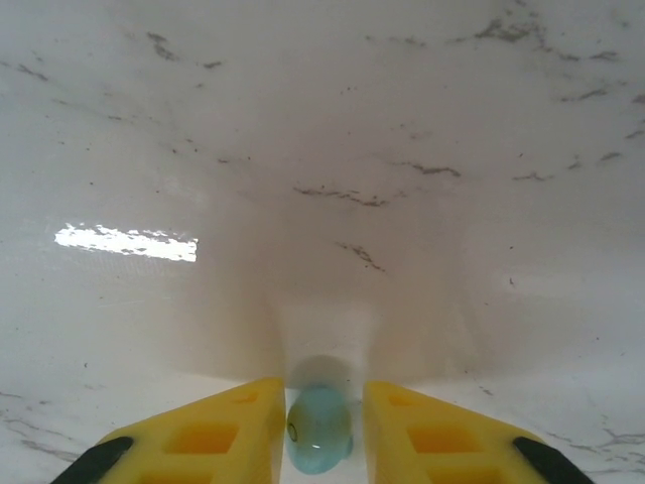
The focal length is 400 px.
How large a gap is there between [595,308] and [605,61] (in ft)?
0.17

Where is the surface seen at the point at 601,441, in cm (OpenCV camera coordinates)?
(7.7, 5.6, 10.9)

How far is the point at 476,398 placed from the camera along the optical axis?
10.0cm

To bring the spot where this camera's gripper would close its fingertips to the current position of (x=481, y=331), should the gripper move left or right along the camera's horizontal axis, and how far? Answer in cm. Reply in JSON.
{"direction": "right", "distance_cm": 3.4}

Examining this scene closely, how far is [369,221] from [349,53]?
0.096ft

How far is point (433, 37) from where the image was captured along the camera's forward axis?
0.194ft

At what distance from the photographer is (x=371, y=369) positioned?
3.71 inches

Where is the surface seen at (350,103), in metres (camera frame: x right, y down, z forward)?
(0.004, -0.022, 0.064)

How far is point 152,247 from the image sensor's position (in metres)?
0.08

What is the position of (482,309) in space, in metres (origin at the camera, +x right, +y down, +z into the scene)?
(0.034, 0.015, 0.085)

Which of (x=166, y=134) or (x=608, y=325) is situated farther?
(x=608, y=325)

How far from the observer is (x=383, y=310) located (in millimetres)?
85

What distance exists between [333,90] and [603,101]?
0.04 m

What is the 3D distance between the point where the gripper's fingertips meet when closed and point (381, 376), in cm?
1.3

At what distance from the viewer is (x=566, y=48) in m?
0.06

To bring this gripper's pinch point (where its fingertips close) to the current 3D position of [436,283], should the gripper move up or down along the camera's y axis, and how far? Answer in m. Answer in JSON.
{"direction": "up", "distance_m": 0.027}

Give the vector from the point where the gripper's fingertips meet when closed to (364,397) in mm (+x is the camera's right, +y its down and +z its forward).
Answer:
(8, -1, -5)

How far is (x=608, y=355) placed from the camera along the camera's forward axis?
0.303 feet

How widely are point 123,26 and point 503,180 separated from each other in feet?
0.22

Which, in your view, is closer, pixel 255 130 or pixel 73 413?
pixel 255 130

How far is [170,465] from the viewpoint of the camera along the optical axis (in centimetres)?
5.7

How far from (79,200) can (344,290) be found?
0.176 ft

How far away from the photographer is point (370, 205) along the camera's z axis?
7.3 centimetres

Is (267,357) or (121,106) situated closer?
(121,106)

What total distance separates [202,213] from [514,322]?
70mm
